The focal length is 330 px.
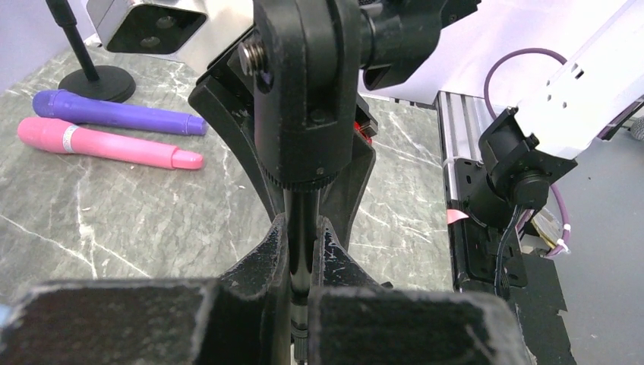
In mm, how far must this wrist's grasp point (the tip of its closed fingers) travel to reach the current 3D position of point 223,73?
96

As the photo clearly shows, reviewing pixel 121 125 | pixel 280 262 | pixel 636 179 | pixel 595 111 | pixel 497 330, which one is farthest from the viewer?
pixel 636 179

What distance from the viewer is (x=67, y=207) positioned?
394mm

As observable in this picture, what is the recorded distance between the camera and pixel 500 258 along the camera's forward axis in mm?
377

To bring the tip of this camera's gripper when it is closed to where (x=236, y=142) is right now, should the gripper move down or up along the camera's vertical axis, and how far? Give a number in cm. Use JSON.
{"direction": "up", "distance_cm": 4.2}

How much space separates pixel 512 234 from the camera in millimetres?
418

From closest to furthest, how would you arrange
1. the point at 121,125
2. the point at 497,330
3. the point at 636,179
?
the point at 497,330
the point at 121,125
the point at 636,179

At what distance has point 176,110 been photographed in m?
0.53

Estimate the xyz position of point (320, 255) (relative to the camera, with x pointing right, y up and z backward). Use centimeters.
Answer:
(0.0, -2.1, -9.6)

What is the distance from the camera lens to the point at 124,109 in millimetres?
471

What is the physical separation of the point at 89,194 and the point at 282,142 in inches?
17.39

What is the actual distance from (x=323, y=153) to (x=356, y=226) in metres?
0.35

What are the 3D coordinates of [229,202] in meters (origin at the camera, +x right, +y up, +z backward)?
(-0.118, -0.023, -0.423)

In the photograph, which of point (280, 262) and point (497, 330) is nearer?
point (497, 330)

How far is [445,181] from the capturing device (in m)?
0.49

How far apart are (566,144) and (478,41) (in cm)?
33.1

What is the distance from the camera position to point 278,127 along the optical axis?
0.07 m

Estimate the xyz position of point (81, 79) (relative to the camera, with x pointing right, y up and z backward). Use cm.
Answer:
(-38.8, 17.0, -52.5)

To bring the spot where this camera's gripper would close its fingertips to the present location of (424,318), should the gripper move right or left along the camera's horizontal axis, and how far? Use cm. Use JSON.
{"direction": "right", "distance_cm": 1.6}

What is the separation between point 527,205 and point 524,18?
351mm

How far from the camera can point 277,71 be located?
64 mm

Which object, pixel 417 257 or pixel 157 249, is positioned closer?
pixel 157 249

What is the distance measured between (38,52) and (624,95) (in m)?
0.81

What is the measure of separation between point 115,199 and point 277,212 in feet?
1.09

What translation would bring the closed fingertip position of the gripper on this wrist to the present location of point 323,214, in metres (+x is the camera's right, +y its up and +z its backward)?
(0.007, 0.001, -0.029)

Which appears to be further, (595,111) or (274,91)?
(595,111)

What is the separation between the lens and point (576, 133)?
0.968 ft
